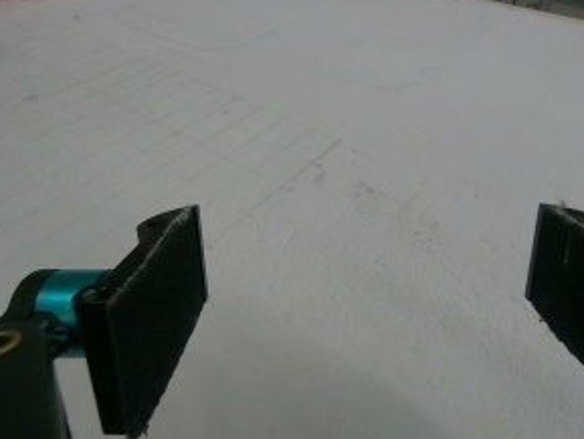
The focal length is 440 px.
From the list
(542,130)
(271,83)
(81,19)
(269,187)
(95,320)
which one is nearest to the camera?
(95,320)

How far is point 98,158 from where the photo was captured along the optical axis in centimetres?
23.2

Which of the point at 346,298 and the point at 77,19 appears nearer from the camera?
the point at 346,298

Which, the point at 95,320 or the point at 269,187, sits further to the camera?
the point at 269,187

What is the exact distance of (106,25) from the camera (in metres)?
0.369

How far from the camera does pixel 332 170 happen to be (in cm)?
21.8

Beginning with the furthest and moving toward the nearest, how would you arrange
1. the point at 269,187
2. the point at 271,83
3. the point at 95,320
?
the point at 271,83
the point at 269,187
the point at 95,320

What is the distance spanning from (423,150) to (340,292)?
10.1 centimetres

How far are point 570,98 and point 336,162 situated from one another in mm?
162

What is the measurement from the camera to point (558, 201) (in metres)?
0.196

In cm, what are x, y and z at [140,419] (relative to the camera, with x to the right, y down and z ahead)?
(-2.4, 3.2, 7.1)

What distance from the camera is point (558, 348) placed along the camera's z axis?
0.144m

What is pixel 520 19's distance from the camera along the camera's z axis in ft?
1.161

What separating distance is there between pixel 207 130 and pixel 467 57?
0.193 m

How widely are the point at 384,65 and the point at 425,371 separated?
22.3cm

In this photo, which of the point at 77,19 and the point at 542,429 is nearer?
the point at 542,429

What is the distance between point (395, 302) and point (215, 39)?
0.868ft

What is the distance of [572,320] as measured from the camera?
8.1 centimetres

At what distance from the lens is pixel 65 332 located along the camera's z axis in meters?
0.071

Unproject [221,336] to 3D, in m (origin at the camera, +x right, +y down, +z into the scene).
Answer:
(-0.024, 0.041, 0.155)

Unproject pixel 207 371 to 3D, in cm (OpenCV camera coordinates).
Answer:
(-2.7, 5.0, 14.6)

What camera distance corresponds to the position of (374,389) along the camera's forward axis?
0.454 feet

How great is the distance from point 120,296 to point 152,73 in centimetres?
26.9
